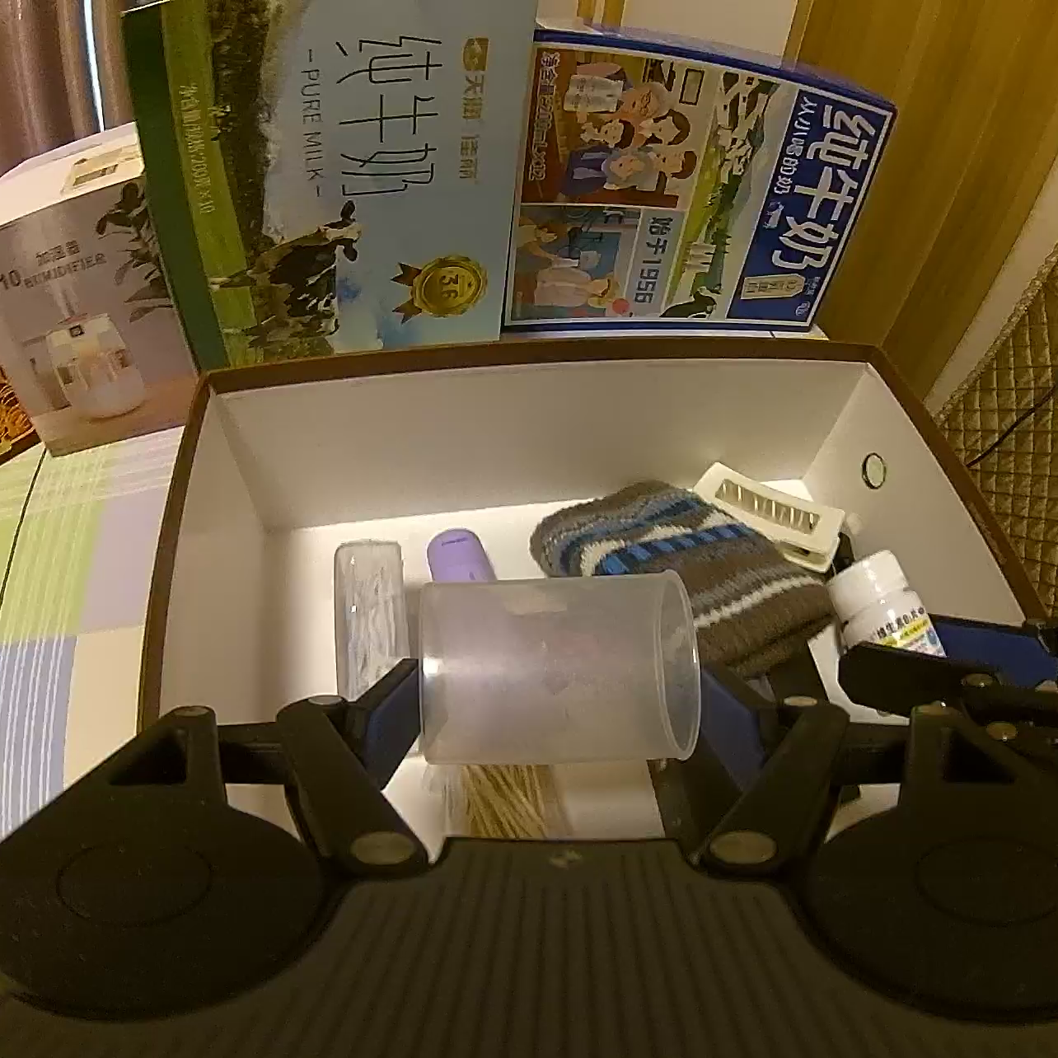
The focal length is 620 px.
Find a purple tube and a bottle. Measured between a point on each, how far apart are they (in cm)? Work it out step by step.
Purple tube: at (458, 559), depth ~ 29.5 cm
Bottle: at (875, 600), depth ~ 16.7 cm
Difference in the image plane ~ 14.5 cm
Depth difference = 29.5 - 16.7 = 12.8 cm
Distance = sqrt(difference in the image plane**2 + depth difference**2) = sqrt(14.5**2 + 12.8**2) = 19.3 cm
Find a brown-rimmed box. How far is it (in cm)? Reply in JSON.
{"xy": [298, 459], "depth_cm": 28.0}
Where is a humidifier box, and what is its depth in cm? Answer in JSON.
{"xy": [106, 385], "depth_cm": 30.3}
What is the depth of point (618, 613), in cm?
15.2
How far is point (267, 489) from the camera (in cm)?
29.0
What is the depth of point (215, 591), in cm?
22.2
